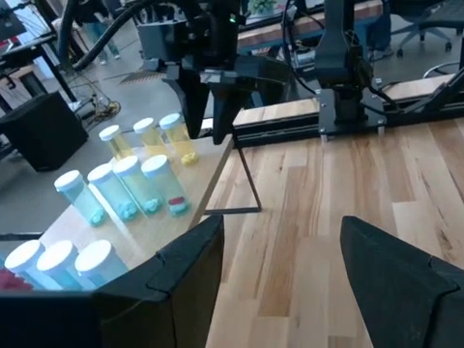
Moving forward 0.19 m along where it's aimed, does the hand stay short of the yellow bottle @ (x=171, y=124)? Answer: yep
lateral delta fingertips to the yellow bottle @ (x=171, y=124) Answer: left 11.4 cm
